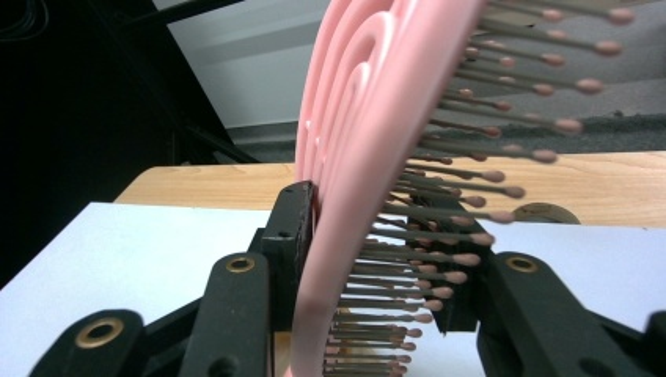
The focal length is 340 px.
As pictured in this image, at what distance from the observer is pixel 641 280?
19.9 cm

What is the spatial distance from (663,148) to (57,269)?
145.9 centimetres

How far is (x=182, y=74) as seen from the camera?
1.286 m

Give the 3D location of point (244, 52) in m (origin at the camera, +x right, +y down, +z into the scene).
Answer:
(-0.363, -0.559, 1.404)

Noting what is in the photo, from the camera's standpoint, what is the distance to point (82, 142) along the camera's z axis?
1181 mm

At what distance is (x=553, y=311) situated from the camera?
0.058 metres

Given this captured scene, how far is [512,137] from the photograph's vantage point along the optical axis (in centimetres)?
122.2

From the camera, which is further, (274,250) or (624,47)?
(624,47)

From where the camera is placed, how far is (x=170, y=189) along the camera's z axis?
48.0cm

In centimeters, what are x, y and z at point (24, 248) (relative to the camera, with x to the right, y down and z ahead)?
(-98.9, 19.6, 108.9)

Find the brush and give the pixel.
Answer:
(369, 118)

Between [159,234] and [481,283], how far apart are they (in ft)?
1.244

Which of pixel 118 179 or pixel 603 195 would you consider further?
pixel 118 179

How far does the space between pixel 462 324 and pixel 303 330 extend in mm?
40

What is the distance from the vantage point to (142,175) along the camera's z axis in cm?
53.9

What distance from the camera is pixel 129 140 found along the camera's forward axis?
1.313 metres

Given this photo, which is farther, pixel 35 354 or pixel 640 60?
pixel 640 60

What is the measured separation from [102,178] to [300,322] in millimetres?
1462
